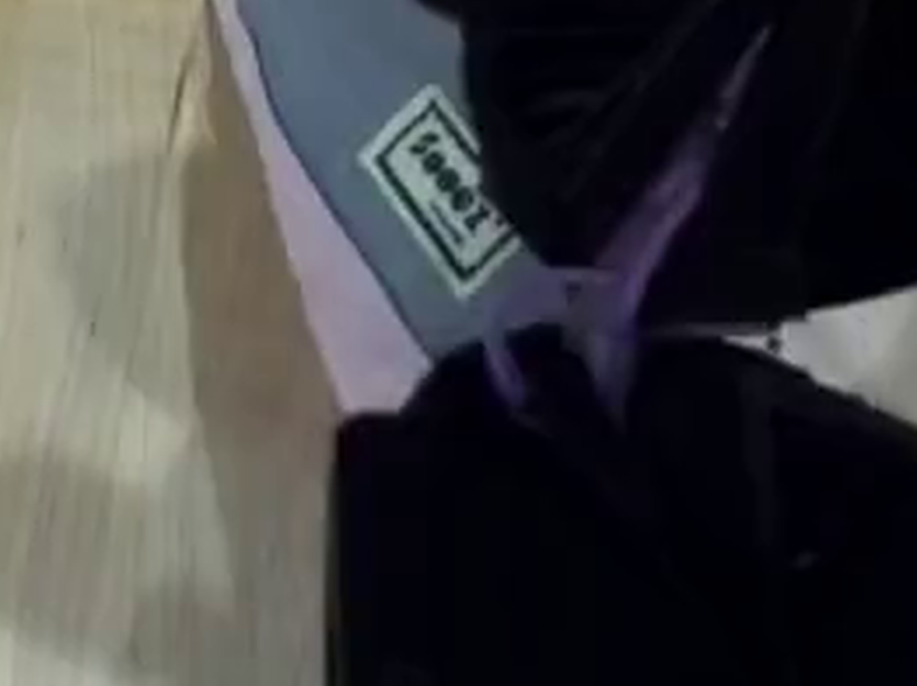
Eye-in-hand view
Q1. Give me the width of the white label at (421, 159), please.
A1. 0.016 m

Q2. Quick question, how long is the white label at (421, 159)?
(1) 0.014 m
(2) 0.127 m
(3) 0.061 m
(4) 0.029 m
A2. 4

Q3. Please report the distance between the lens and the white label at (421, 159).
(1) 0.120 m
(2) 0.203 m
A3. 2

